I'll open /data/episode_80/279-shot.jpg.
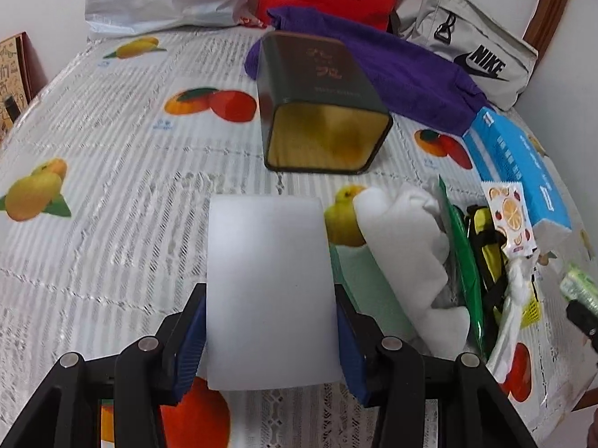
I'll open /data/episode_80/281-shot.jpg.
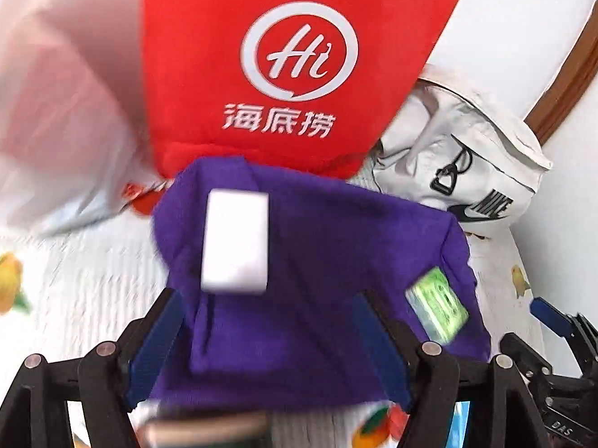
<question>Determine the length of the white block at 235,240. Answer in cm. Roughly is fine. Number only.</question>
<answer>9</answer>
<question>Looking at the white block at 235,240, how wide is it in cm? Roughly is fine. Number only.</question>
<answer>5</answer>
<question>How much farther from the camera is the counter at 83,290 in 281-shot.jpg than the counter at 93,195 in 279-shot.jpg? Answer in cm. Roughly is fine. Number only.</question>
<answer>3</answer>
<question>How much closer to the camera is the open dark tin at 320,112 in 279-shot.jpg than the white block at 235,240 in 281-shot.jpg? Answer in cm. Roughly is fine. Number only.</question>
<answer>6</answer>
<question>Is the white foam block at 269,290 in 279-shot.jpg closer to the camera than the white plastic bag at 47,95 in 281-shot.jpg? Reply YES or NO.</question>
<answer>YES.</answer>
